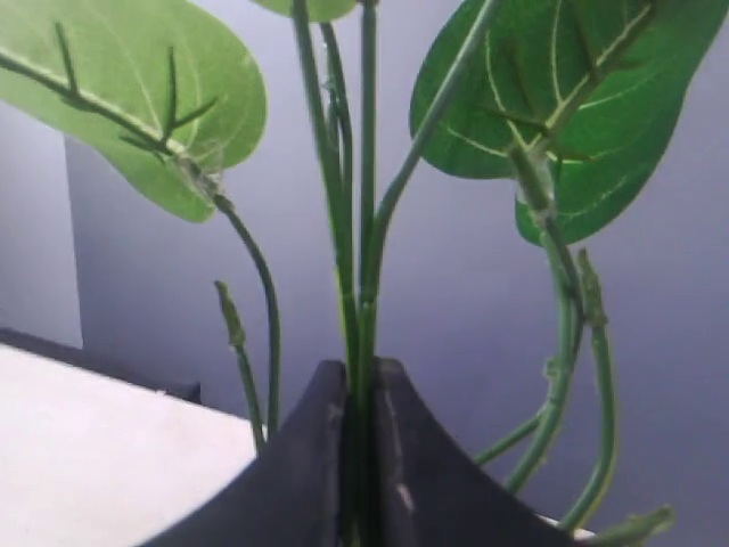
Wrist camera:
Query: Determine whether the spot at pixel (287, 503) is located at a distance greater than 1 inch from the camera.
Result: Yes.
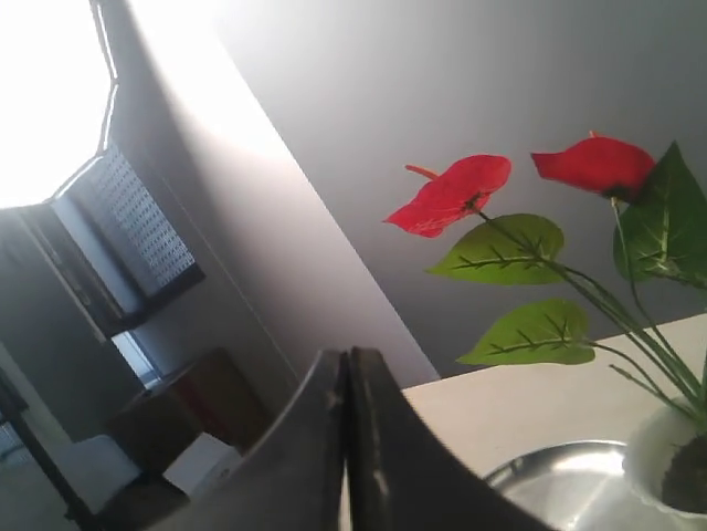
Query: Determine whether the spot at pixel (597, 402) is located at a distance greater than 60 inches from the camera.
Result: No.
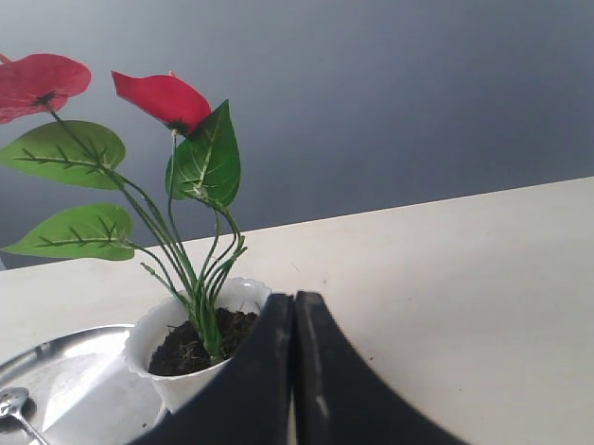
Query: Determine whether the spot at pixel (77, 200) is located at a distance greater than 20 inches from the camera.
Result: Yes.
